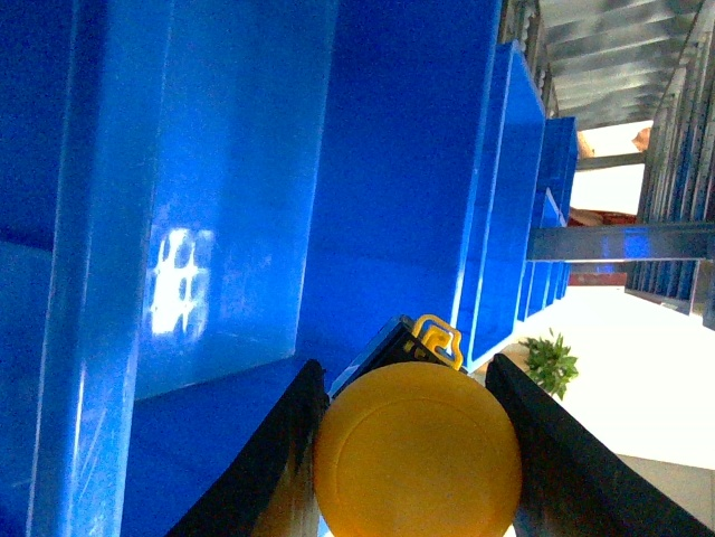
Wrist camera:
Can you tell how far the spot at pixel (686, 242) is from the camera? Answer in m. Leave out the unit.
0.899

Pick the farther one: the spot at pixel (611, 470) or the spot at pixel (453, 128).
spot at pixel (453, 128)

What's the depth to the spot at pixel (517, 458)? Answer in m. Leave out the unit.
0.077

